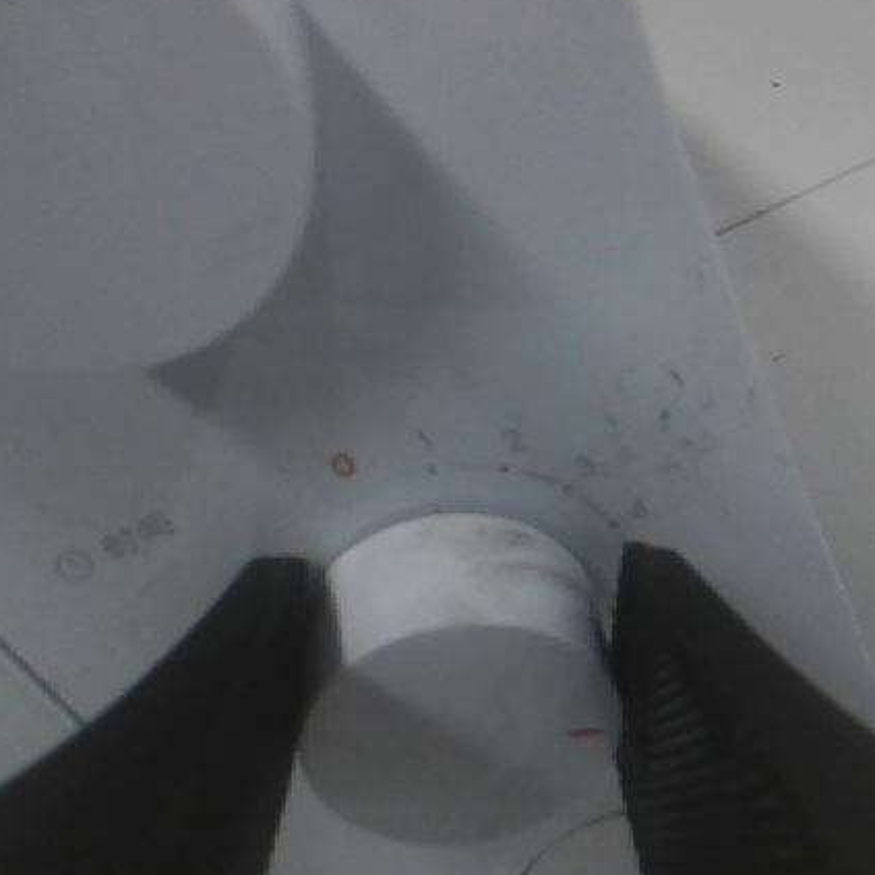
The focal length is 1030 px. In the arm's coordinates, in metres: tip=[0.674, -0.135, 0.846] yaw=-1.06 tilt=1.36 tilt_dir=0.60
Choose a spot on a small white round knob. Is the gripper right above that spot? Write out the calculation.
Small white round knob: pixel (456, 679)
Spot straight below the gripper: (456, 627)
Error right in the image ≈ 0.002 m
Error up in the image ≈ -0.011 m
Image right, in the arm's axes = (cos(yaw), sin(yaw)) = (cos(-1.06), sin(-1.06)) = (0.489, -0.872)
Image up, in the arm's axes = (-sin(yaw), cos(yaw)) = (0.872, 0.489)
Move = error right · image right + error up · image up = 0.002 · (0.489, -0.872) + (-0.011) · (0.872, 0.489) = (-0.009, -0.007) m
Goal = tip + move = (0.674, -0.135) + (-0.009, -0.007) = (0.665, -0.142) m
Distance to move = √((-0.009)² + (-0.007)²) = 0.011 m
Lined up (within 0.02 m)? 0.011 < 0.02, so yes
